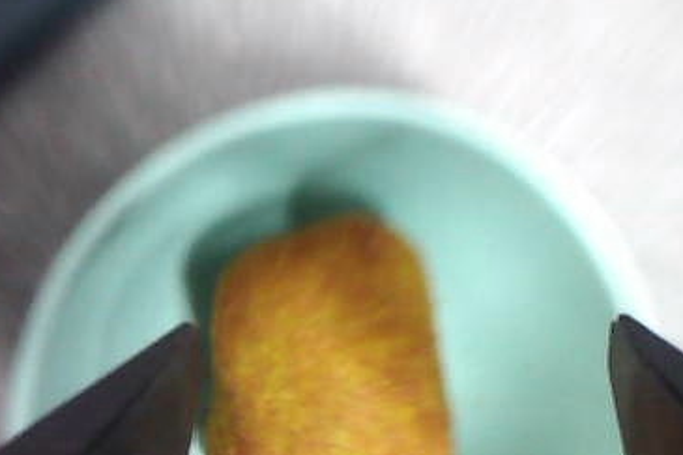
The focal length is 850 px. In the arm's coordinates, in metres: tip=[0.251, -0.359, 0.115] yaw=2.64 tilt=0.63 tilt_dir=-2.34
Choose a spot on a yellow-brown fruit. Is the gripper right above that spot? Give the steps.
Yellow-brown fruit: pixel (330, 382)
Where the gripper would land: (371, 347)
Error right in the image ≈ -0.008 m
Error up in the image ≈ -0.007 m
Image right, in the arm's axes = (cos(yaw), sin(yaw)) = (cos(2.64), sin(2.64)) = (-0.877, 0.481)
Image up, in the arm's axes = (-sin(yaw), cos(yaw)) = (-0.481, -0.877)
Move = error right * image right + error up * image up = -0.008 * (-0.877, 0.481) + (-0.007) * (-0.481, -0.877) = (0.010, 0.002) m
New position = tip + move = (0.251, -0.359) + (0.010, 0.002) = (0.261, -0.357) m
Distance to move = sqrt(0.010^2 + 0.002^2) = 0.010 m
Lined up (within 0.02 m)? 0.010 < 0.02, so yes
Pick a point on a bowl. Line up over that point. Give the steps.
Bowl: pixel (537, 251)
Where the gripper would land: (371, 347)
Error right in the image ≈ 0.038 m
Error up in the image ≈ 0.020 m
Image right, in the arm's axes = (cos(yaw), sin(yaw)) = (cos(2.64), sin(2.64)) = (-0.877, 0.481)
Image up, in the arm's axes = (-sin(yaw), cos(yaw)) = (-0.481, -0.877)
Move = error right * image right + error up * image up = 0.038 * (-0.877, 0.481) + 0.020 * (-0.481, -0.877) = (-0.043, 0.001) m
New position = tip + move = (0.251, -0.359) + (-0.043, 0.001) = (0.208, -0.358) m
Distance to move = sqrt((-0.043)^2 + 0.001^2) = 0.043 m
Already lined up (within 0.02 m)? 0.043 >= 0.02, so no
